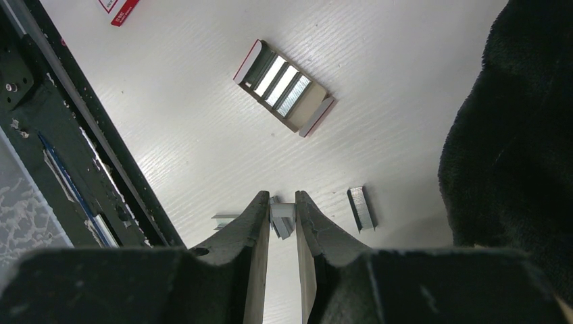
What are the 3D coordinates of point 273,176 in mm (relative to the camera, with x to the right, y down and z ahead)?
(-10, 12, 257)

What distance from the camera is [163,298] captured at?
1.25 inches

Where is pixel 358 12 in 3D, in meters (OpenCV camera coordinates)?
(0.052, -0.108, 0.207)

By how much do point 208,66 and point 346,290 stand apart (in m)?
0.246

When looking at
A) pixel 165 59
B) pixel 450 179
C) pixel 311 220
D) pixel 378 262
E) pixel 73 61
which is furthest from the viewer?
pixel 73 61

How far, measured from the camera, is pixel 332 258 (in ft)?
0.224

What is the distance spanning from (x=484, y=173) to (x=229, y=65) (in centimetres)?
20.0

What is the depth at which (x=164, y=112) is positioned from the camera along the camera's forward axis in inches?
11.04

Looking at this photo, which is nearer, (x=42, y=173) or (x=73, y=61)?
(x=73, y=61)

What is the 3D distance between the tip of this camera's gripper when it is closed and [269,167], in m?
0.108

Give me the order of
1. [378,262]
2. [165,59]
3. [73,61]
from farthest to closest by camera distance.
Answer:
1. [73,61]
2. [165,59]
3. [378,262]

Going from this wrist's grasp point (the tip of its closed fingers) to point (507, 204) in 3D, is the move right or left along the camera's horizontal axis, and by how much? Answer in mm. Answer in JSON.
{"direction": "right", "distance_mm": 103}

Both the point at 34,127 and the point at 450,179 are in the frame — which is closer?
the point at 450,179

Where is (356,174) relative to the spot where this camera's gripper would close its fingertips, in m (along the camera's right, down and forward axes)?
(0.058, -0.008, 0.083)

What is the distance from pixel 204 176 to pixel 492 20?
25.3 cm

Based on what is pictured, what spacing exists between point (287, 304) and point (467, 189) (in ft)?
0.665

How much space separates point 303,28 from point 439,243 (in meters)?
0.195

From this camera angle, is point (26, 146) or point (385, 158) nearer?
point (385, 158)

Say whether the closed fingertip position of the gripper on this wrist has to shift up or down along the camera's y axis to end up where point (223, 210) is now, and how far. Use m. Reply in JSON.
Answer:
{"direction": "down", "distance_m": 0.030}

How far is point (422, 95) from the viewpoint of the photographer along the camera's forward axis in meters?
0.205

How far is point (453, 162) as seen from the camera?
0.531ft

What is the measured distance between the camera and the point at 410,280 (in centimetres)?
3.2

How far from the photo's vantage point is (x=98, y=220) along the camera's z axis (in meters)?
0.342

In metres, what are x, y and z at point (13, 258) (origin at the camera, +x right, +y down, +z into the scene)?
(-0.386, 0.135, 0.412)

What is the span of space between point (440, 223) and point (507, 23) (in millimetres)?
136

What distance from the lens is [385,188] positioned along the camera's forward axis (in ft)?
0.746

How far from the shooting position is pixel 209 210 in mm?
288
